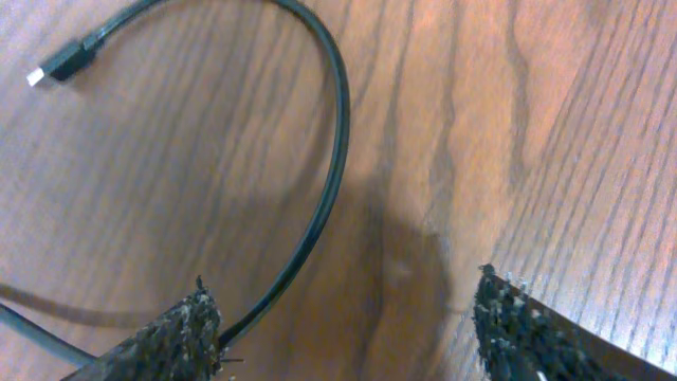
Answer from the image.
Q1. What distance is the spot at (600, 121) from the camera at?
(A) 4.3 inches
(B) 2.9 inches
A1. (A)

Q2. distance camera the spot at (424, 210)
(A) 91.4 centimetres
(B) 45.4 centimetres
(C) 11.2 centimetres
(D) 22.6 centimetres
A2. (C)

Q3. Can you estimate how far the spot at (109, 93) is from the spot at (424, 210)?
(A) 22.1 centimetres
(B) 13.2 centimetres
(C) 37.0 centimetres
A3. (B)

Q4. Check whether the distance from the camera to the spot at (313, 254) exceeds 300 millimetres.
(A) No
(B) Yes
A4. (A)

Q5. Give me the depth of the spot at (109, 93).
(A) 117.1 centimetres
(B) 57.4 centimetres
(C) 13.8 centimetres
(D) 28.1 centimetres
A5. (C)

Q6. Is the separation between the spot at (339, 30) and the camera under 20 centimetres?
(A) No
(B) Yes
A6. (B)

